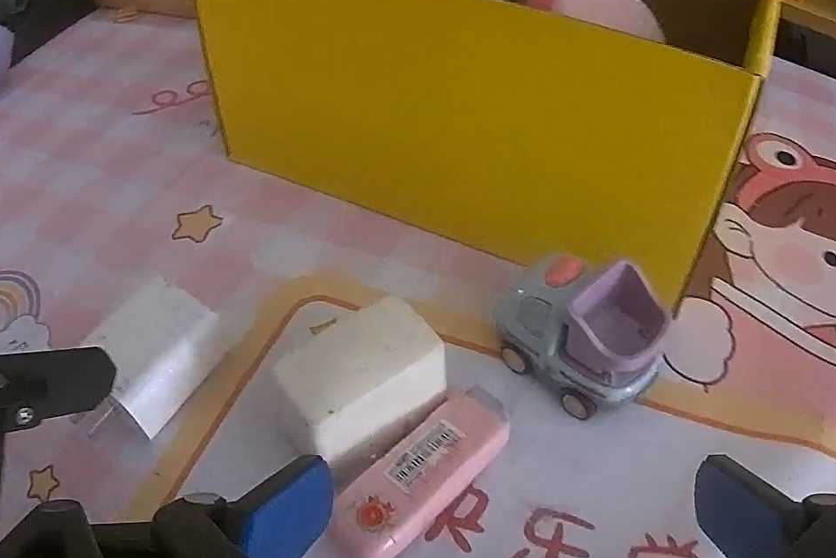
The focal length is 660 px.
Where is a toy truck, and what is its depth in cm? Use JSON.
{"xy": [588, 342], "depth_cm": 21.3}
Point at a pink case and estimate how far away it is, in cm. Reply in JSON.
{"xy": [422, 479], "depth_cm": 19.9}
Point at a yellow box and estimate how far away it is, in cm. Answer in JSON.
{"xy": [478, 100], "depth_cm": 22.8}
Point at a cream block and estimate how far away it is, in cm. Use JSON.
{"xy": [359, 376], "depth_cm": 19.5}
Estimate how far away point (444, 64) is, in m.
0.223
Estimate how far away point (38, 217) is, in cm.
28.4
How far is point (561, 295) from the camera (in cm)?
22.3
